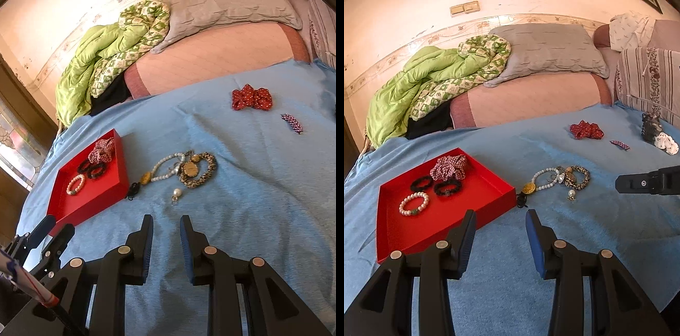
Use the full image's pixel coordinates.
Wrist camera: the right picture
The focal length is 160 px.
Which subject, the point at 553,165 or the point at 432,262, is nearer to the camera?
the point at 432,262

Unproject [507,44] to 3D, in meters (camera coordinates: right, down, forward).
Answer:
(-0.008, -0.539, 0.540)

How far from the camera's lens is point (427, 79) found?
612 mm

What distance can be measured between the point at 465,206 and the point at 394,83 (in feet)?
2.583

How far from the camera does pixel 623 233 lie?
16.3 cm

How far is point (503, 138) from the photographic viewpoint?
0.490 metres

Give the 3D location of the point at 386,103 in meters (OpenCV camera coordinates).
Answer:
(-0.597, -0.321, 0.537)

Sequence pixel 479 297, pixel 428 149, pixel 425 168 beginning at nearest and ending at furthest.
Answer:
1. pixel 479 297
2. pixel 425 168
3. pixel 428 149

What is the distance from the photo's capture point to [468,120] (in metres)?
0.645

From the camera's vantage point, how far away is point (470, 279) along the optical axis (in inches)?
5.94

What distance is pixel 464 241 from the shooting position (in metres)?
0.079

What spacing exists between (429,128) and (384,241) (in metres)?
0.589

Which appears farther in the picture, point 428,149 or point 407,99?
point 407,99

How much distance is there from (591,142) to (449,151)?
1.236 ft

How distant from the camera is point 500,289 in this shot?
13.8cm

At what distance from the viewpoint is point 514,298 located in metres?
0.127

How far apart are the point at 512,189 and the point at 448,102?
1.936 feet

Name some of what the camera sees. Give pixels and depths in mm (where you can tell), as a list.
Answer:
- pearl bracelet (414,204)
- leopard bracelet (580,177)
- bead necklace (541,178)
- red dotted bow (587,130): 389 mm
- red tray (492,189): 291 mm
- checked scrunchie (449,168): 314 mm
